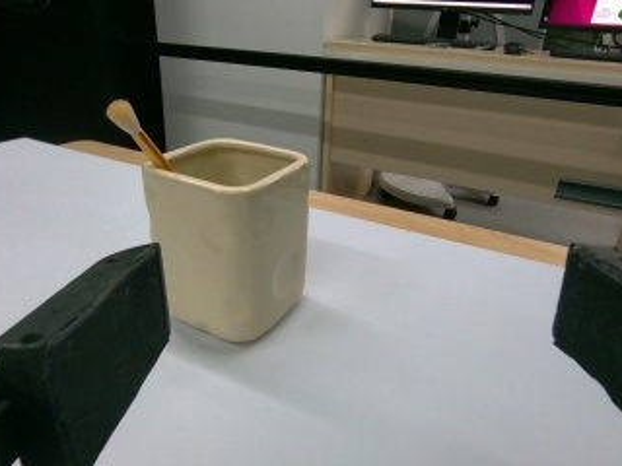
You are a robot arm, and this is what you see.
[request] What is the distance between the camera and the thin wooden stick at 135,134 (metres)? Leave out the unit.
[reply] 0.222
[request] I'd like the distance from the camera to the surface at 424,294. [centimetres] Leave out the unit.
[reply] 32.4
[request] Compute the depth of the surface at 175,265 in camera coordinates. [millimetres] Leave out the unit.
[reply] 254
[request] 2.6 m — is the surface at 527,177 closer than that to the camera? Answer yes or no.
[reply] yes
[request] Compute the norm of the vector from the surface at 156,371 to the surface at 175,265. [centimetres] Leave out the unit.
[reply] 6.2
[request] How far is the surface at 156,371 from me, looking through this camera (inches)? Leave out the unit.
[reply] 9.6
